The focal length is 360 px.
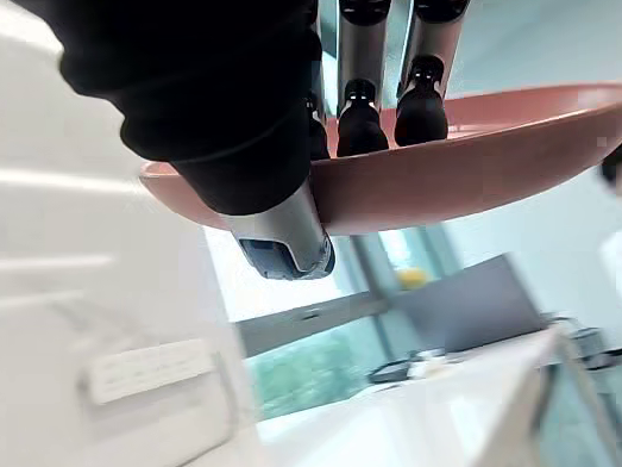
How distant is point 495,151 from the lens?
8.1cm

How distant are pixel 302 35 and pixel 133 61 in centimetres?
2.2

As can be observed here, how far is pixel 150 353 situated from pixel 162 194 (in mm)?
655

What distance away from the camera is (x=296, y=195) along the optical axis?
0.076 m

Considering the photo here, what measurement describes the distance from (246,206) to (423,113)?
0.093m

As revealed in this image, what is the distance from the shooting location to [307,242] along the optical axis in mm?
82

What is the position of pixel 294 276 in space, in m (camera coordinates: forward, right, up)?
(0.088, -0.004, -0.011)

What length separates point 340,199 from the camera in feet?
0.305

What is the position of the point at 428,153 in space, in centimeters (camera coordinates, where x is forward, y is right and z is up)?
(8.4, 2.7, 1.8)

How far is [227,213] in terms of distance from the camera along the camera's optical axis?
0.232 ft

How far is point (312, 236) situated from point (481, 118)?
15.3cm

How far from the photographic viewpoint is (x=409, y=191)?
0.289ft

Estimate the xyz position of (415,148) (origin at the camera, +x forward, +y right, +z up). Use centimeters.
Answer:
(8.5, 2.4, 2.0)

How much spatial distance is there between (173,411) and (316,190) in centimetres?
69.4

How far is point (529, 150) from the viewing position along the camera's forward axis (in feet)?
0.272

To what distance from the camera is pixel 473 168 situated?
0.276 feet

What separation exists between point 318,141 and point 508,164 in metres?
0.053

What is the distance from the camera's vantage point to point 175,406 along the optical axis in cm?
64.9
